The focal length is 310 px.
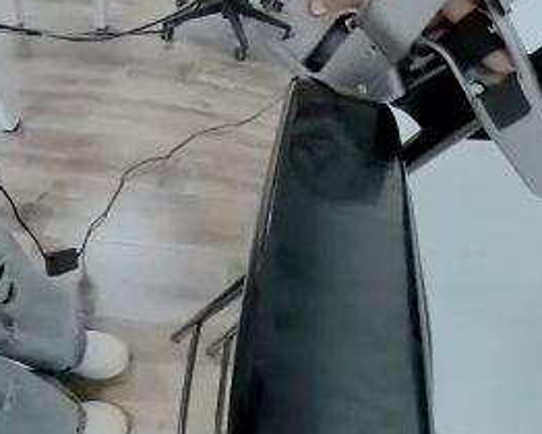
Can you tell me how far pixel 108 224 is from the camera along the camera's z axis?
84.8 centimetres

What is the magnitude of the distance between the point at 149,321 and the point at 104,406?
8.42 inches

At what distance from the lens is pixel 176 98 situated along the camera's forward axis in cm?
118.6

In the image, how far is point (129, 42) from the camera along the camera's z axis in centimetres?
136.1

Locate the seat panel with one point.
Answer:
(332, 327)

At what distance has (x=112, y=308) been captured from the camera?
0.727 meters

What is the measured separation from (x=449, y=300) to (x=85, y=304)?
0.810 meters

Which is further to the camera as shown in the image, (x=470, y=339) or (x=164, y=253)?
(x=164, y=253)

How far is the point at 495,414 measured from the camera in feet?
1.073

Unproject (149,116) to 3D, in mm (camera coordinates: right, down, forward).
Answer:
(-422, -347, 1105)

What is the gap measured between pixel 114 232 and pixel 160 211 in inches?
5.23

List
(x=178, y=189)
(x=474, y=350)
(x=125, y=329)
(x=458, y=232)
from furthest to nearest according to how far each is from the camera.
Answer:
(x=178, y=189)
(x=125, y=329)
(x=458, y=232)
(x=474, y=350)

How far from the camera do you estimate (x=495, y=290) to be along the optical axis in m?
0.394

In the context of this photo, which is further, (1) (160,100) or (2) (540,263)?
(1) (160,100)

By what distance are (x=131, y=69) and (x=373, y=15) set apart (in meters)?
1.369

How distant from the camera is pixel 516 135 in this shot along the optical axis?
119 millimetres

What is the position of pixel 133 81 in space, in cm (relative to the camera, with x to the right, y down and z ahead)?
(-53.7, -51.9, 120.2)

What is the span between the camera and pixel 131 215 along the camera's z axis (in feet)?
2.866
